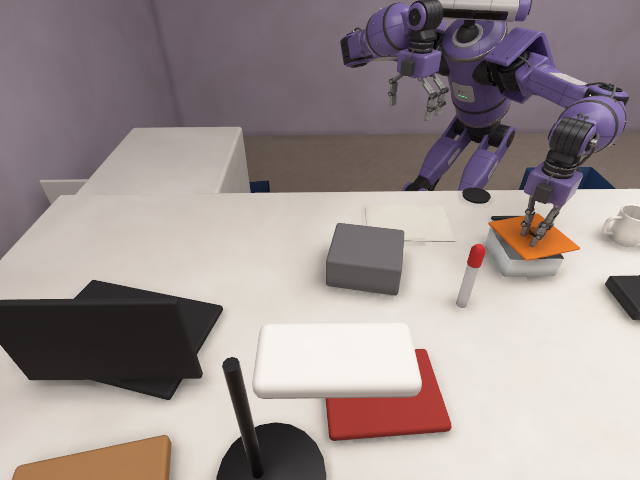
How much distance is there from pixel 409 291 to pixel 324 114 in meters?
2.643

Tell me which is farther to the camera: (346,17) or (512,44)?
(346,17)

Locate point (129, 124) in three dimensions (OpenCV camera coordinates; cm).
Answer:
(-119.0, -72.2, 250.3)

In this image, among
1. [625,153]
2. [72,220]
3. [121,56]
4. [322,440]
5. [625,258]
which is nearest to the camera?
[322,440]

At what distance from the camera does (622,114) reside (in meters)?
0.864

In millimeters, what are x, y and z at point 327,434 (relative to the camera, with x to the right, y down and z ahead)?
(13, 349, 719)

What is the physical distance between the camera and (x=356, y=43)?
47.60 inches

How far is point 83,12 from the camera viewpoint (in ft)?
6.641

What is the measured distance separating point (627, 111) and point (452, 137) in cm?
246.1

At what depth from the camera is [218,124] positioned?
3.399m

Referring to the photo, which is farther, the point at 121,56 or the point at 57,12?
the point at 121,56

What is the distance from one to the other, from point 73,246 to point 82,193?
380mm

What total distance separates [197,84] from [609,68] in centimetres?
324.2

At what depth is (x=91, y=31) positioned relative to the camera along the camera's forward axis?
2.094m

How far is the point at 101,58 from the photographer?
7.178ft

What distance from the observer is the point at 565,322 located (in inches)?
35.90

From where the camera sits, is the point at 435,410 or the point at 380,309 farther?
the point at 380,309

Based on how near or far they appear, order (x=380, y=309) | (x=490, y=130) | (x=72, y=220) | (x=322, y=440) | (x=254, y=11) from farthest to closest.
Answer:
(x=254, y=11) → (x=490, y=130) → (x=72, y=220) → (x=380, y=309) → (x=322, y=440)

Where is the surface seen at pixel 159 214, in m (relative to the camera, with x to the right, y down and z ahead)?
(-0.505, -0.080, 1.260)

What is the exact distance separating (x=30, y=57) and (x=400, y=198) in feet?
5.296

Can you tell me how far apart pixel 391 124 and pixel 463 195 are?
2.259m

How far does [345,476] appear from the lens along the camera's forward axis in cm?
66.5

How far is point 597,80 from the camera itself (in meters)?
3.191
